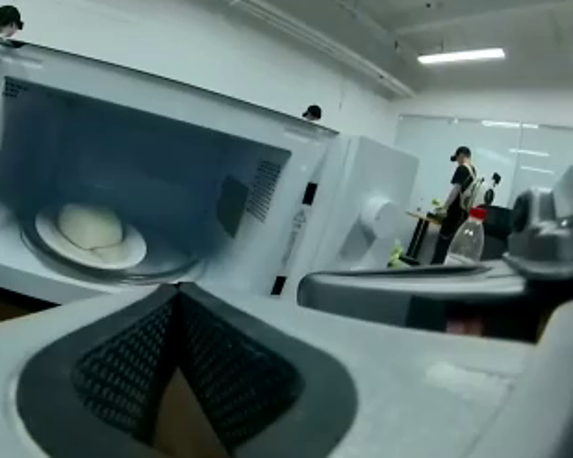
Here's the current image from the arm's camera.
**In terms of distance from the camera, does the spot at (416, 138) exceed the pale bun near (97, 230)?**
Yes

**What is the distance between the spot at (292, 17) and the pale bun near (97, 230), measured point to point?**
My estimate is 3891mm.

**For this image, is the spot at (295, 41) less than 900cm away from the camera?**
Yes

